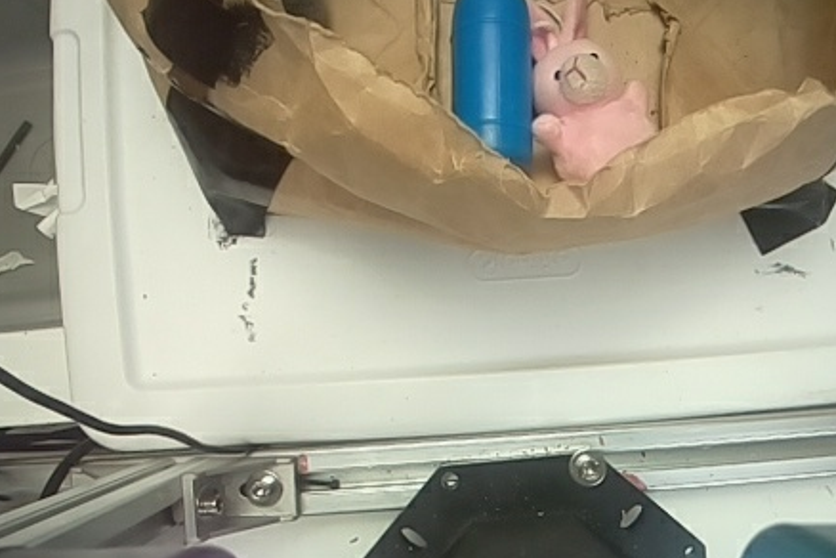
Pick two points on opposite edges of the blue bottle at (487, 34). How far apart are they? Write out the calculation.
Actual size ≈ 3.2 cm
Edges: (453, 34), (529, 34)
Size in the image = 529 − 453 = 76 px
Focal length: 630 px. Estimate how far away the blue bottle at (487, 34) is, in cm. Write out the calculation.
Distance from the camera = focal length × actual size / size in the image = 630 × 3.2 / 76 = 26.5 cm
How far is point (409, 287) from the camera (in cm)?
29.4
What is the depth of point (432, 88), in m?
0.279
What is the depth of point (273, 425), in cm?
29.5
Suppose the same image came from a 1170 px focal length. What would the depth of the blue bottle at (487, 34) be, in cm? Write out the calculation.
Distance from the camera = focal length × actual size / size in the image = 1170 × 3.2 / 76 = 49.3 cm
